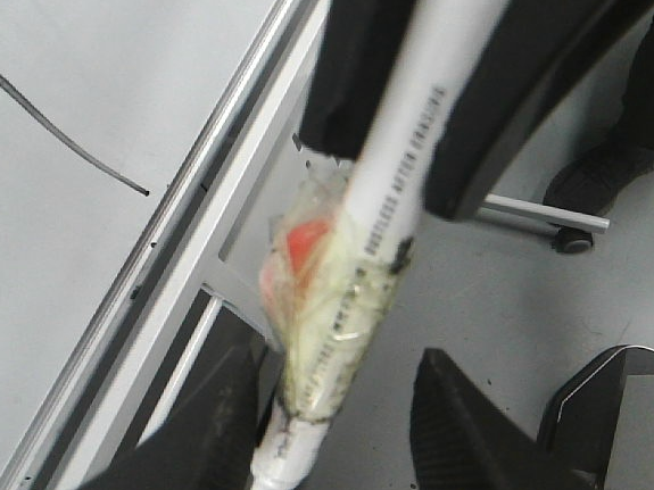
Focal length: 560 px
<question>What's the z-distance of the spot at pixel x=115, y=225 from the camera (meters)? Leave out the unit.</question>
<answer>0.308</answer>
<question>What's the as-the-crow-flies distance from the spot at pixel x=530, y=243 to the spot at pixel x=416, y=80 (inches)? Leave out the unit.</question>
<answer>43.1</answer>
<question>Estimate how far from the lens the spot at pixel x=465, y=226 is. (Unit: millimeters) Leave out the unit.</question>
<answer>1154</answer>
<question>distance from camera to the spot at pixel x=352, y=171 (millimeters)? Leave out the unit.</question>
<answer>94</answer>
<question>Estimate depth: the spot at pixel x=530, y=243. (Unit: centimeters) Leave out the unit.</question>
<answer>110.4</answer>
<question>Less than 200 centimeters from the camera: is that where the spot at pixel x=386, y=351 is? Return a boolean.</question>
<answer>True</answer>
